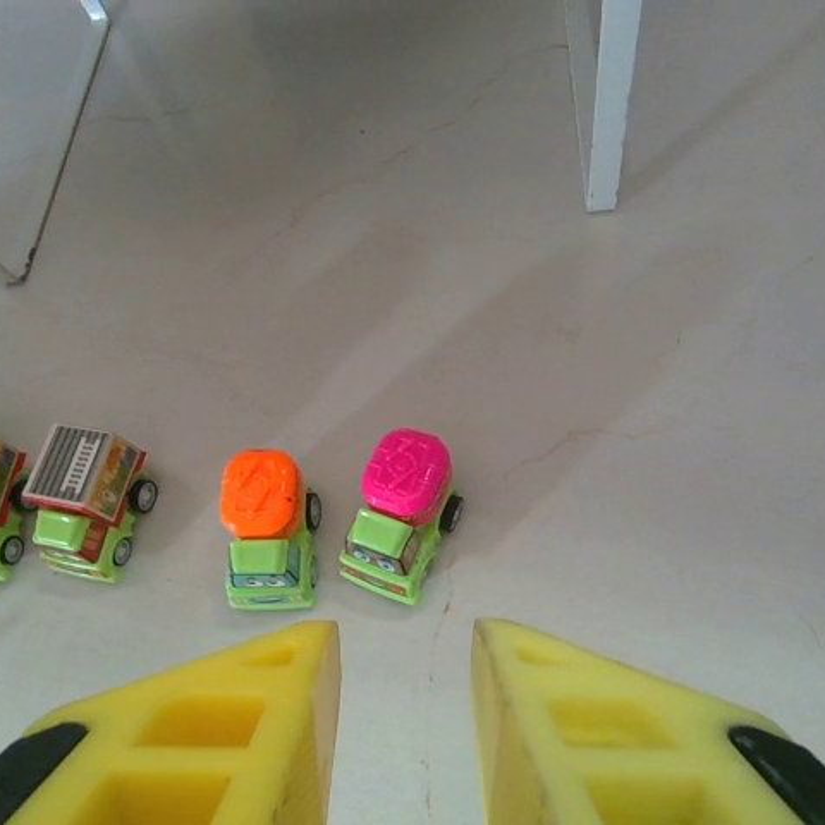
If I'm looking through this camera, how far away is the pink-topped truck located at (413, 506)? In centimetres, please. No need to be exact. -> 21 centimeters
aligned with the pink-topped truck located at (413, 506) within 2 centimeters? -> no
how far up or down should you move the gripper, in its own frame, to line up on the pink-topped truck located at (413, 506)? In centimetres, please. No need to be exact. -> 5 centimeters down
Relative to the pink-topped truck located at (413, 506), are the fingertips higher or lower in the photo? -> lower
